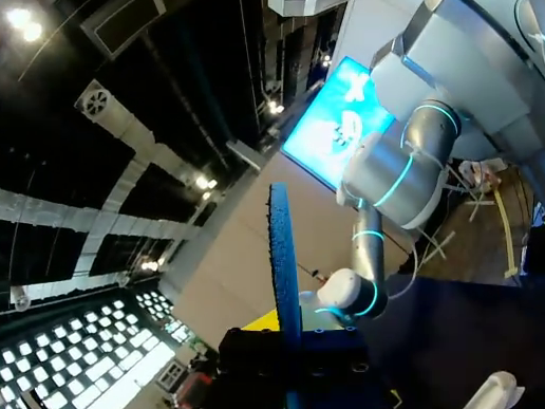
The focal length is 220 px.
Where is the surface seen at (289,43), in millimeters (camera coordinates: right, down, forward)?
(371, -4755, 5338)

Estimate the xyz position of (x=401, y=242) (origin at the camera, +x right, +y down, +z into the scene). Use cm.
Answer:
(138.0, 39.4, 208.1)

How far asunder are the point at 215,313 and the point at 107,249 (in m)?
4.566

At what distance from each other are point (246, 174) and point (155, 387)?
6528 millimetres

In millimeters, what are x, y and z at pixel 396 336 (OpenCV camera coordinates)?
(446, 481, 618)

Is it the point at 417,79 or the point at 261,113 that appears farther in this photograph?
the point at 261,113

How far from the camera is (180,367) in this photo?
2.715 m

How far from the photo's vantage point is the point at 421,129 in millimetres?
367

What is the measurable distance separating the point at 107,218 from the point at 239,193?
4.304 m

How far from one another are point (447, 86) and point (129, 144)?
5.058 m

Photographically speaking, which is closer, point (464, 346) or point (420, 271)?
point (464, 346)

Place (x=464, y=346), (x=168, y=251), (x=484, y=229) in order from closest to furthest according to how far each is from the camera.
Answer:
1. (x=464, y=346)
2. (x=484, y=229)
3. (x=168, y=251)

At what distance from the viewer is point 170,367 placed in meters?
2.640

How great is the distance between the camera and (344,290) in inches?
17.50

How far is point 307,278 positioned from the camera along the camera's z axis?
2.192m

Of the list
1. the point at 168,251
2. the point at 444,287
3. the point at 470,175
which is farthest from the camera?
the point at 168,251

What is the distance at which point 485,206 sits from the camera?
1.348 meters

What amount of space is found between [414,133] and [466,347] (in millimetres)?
555

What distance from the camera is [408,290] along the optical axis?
762 millimetres

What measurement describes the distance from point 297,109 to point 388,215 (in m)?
7.303

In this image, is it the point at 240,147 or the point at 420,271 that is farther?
the point at 240,147

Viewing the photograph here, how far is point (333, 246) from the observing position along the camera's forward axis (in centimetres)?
215.6

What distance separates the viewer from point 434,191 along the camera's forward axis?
330mm
